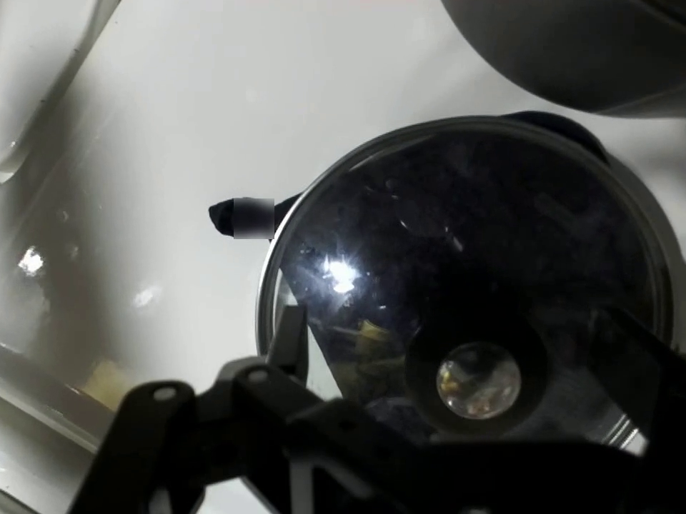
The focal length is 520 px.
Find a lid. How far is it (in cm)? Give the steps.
Location: (467, 233)
Opposite edges: (263, 275), (668, 282)
Apparent size = √((668 - 263)² + (282 - 275)²) = 405 px
True size ≈ 18.4 cm
Distance from the camera = focal length × true size / apparent size = 520 × 18.4 / 405 = 23.6 cm
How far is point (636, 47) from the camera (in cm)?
14.9
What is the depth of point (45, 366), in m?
0.26
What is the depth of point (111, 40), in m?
0.25
